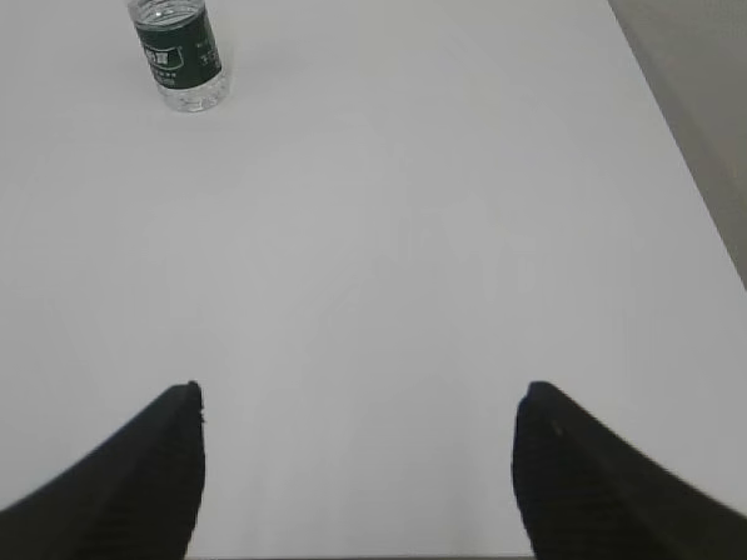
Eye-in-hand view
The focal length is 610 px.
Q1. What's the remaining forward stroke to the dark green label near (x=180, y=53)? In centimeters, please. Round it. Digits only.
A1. 43

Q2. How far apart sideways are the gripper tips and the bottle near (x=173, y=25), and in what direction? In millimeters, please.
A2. 132 to the left

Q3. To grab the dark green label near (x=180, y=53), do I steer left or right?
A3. left

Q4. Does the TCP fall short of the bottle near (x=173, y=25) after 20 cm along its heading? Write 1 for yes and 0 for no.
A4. 1

